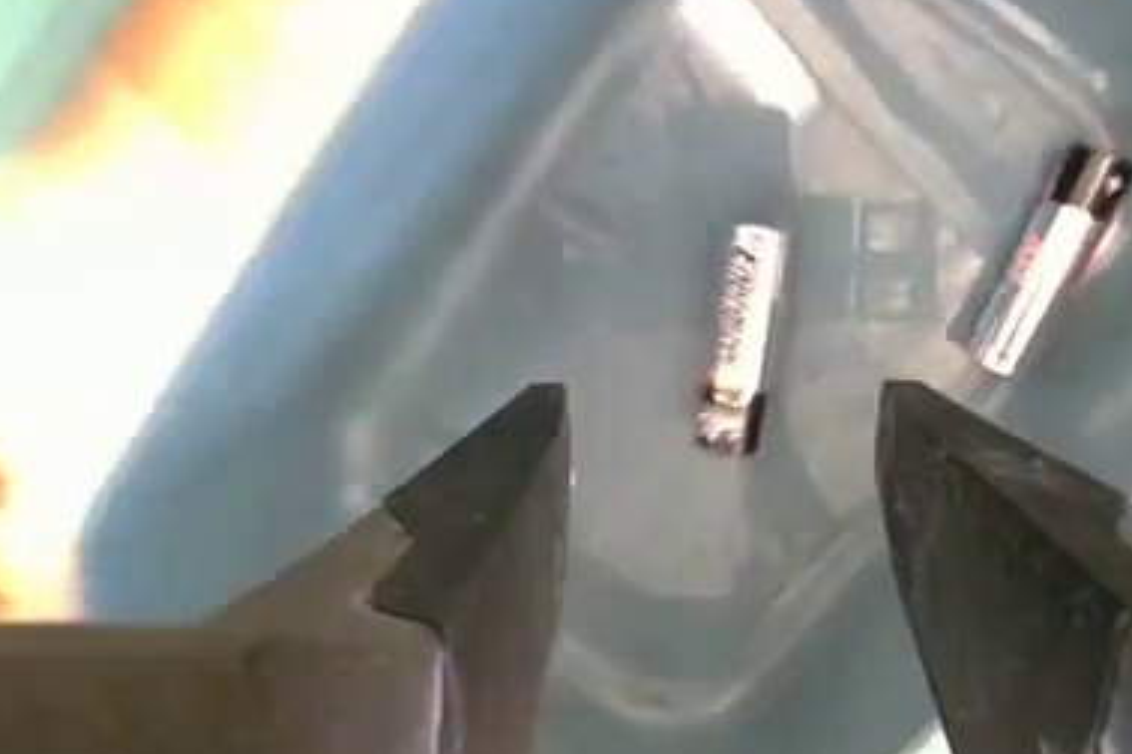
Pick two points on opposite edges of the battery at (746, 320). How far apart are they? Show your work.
True size ≈ 5.3 cm
Endpoints: (724, 453), (762, 226)
Apparent size = √((762 − 724)² + (453 − 226)²) = 230 px
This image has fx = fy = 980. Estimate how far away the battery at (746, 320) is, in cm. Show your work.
Distance from the camera = focal length × true size / apparent size = 980 × 5.3 / 230 = 22.6 cm
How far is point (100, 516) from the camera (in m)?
0.15
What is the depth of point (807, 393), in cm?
22.0
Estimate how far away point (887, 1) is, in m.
0.21
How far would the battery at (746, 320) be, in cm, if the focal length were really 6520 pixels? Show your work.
Distance from the camera = focal length × true size / apparent size = 6520 × 5.3 / 230 = 150.2 cm
